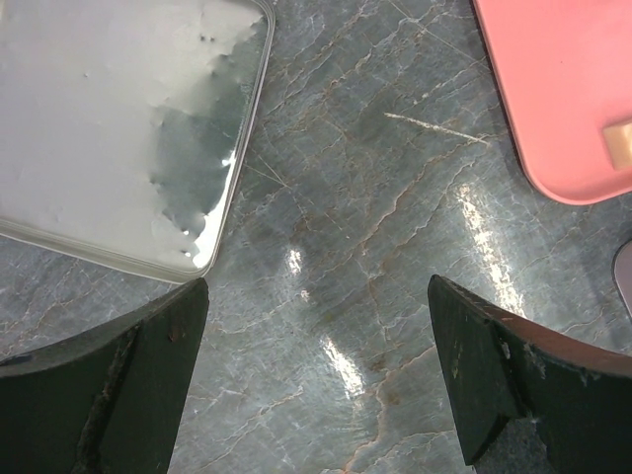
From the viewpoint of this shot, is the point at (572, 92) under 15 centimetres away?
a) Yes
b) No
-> b
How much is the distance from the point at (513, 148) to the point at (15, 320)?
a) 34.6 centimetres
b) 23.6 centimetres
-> a
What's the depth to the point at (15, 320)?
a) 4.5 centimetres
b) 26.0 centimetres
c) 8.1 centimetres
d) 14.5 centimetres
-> b
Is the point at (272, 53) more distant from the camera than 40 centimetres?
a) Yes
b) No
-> b
